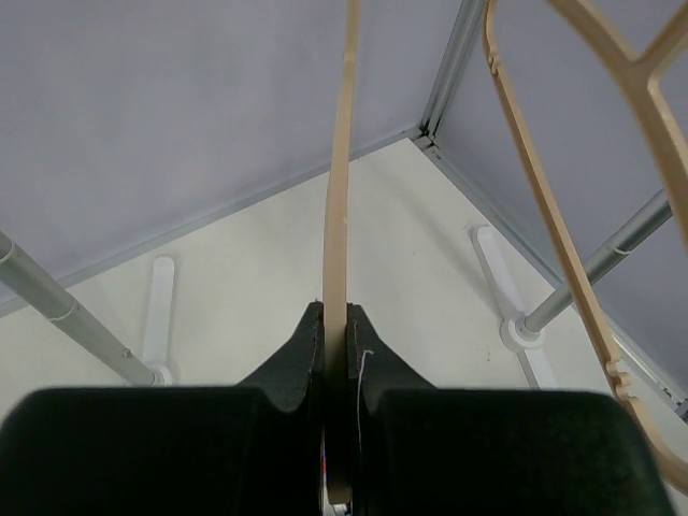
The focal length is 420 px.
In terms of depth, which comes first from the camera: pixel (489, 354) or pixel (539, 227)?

Measured from the camera, the closer of pixel (489, 354) and pixel (539, 227) is pixel (489, 354).

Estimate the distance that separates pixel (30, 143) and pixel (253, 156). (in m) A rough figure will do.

As the crow flies, pixel (30, 143) to pixel (253, 156) is 0.28 m.

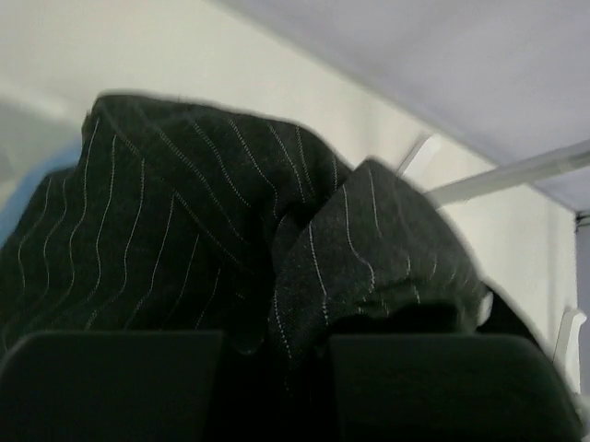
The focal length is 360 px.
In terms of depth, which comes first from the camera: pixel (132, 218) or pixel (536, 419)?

Measured from the camera, the closer of pixel (132, 218) and pixel (536, 419) is pixel (536, 419).

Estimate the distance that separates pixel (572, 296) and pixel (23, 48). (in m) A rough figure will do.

As the crow flies, pixel (572, 296) to pixel (23, 48) is 1.02 m.

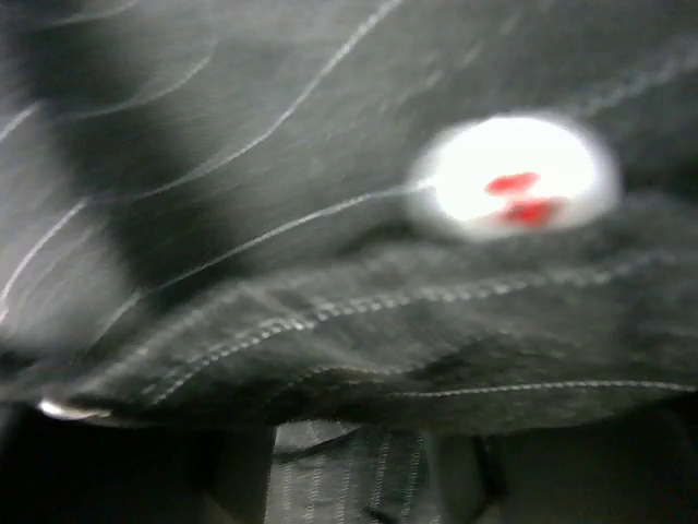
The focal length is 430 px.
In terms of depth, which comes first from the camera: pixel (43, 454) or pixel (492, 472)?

Measured from the camera, the closer of pixel (43, 454) and pixel (492, 472) is pixel (43, 454).

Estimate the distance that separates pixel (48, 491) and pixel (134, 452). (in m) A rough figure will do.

As the crow flies, pixel (48, 491) to pixel (134, 452) is 0.01 m.

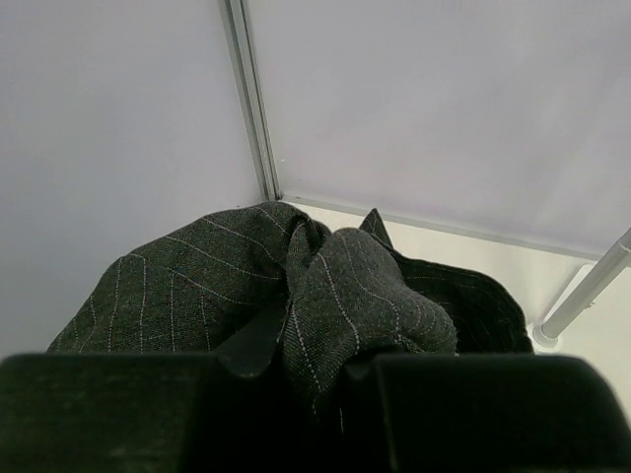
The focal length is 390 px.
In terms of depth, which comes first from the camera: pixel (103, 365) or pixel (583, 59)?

Measured from the camera, the closer of pixel (103, 365) and pixel (583, 59) is pixel (103, 365).

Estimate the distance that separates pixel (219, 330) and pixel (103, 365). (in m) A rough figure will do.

As the crow flies, pixel (219, 330) to pixel (103, 365) is 0.08 m.

